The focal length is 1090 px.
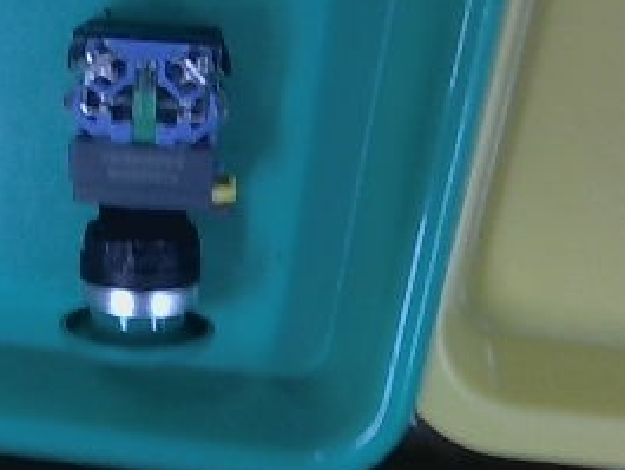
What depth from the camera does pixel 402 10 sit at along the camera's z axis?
0.26 meters

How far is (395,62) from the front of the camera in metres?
0.26

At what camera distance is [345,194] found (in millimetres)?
277

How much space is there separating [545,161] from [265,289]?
0.08 meters

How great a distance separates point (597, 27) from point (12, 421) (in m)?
0.18

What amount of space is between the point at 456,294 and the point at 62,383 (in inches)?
4.12

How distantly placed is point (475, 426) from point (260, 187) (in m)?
0.08

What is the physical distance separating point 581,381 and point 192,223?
4.41 inches

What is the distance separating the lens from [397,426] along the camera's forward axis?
0.27 m

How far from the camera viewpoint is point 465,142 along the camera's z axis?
0.25 m

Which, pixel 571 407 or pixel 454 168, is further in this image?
pixel 571 407

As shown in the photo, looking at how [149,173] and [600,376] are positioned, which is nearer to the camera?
[149,173]

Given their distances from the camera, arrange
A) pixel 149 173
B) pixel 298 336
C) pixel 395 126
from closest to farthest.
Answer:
pixel 149 173 → pixel 395 126 → pixel 298 336

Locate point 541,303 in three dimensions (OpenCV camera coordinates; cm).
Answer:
(6.2, 1.9, 29.9)

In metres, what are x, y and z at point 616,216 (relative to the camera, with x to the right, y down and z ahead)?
(0.080, -0.005, 0.292)

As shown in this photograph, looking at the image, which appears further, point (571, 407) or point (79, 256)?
point (571, 407)

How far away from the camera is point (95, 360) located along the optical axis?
28.9 cm

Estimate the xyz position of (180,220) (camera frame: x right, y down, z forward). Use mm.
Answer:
(-31, -3, 256)

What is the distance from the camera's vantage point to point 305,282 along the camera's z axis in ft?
0.94

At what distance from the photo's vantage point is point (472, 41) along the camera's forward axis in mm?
246

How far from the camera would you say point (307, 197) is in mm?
280

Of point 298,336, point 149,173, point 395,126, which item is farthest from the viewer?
point 298,336

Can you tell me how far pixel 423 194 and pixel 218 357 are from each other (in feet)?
0.25
